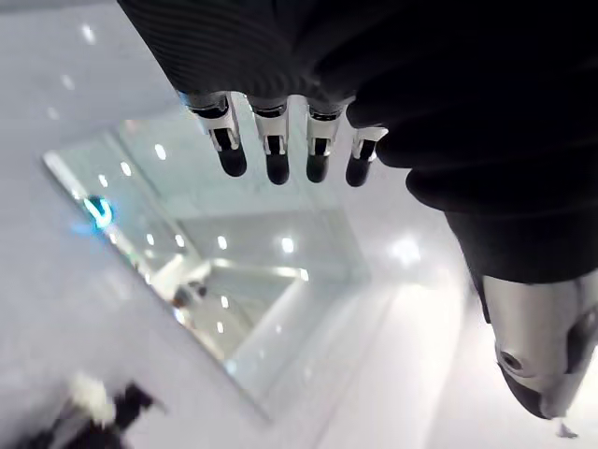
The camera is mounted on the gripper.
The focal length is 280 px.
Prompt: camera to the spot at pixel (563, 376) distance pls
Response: 0.112 metres.

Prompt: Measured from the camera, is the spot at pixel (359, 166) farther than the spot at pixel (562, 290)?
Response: Yes.

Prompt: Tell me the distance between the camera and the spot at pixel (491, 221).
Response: 0.065 metres.

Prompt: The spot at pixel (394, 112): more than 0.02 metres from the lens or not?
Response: Yes.

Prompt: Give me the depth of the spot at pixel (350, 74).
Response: 0.062 metres.

